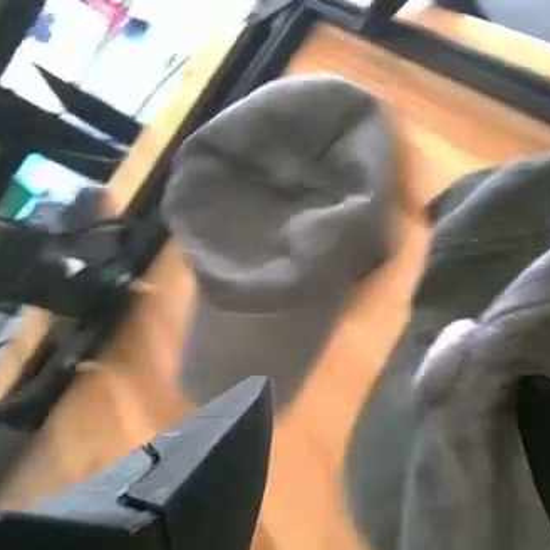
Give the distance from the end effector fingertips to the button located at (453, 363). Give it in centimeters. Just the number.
1.5
